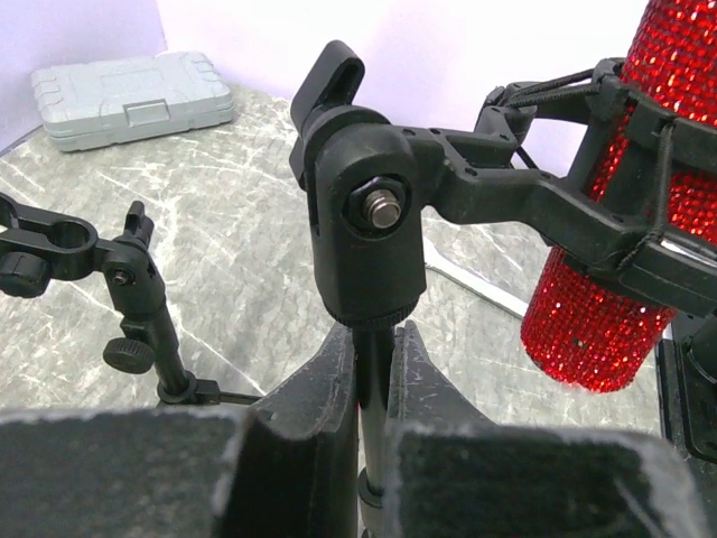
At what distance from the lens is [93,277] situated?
17.85 inches

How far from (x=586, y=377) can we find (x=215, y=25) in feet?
2.346

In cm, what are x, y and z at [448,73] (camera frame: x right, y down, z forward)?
(11.8, -25.3, 61.8)

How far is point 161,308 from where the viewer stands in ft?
0.801

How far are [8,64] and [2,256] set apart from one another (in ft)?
1.543

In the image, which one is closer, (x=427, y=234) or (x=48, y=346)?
(x=48, y=346)

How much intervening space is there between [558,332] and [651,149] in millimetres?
60

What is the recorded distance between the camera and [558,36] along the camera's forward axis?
54.2cm

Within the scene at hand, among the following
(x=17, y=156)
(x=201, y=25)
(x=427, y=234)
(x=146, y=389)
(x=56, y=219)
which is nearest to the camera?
(x=56, y=219)

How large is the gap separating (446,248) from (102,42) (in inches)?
20.20

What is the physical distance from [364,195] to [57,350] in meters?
0.411

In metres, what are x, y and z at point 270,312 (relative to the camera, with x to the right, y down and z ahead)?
(-0.077, 0.038, 0.441)

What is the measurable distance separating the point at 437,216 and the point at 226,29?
0.412m

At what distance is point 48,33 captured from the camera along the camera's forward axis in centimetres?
57.7

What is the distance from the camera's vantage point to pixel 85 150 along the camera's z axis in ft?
1.876

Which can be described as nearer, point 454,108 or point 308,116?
point 308,116

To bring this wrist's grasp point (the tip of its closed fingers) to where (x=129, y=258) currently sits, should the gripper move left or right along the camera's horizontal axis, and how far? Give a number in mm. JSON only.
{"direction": "left", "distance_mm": 105}

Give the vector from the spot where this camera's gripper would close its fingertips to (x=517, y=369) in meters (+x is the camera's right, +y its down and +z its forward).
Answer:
(0.133, 0.070, 0.268)

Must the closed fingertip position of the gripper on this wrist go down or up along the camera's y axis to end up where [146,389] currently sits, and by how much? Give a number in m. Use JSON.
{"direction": "down", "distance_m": 0.074}

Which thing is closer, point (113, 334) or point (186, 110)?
point (113, 334)

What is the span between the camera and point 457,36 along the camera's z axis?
0.583 m

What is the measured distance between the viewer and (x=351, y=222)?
8.0 centimetres

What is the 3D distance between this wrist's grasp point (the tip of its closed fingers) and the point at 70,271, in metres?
0.144

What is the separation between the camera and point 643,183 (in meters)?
0.107

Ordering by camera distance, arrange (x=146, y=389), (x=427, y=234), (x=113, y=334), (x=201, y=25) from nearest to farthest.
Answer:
(x=146, y=389), (x=113, y=334), (x=427, y=234), (x=201, y=25)

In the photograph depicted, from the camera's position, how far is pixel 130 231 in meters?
0.229

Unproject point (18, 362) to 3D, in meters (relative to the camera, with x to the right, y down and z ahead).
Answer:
(-0.260, 0.072, 0.394)
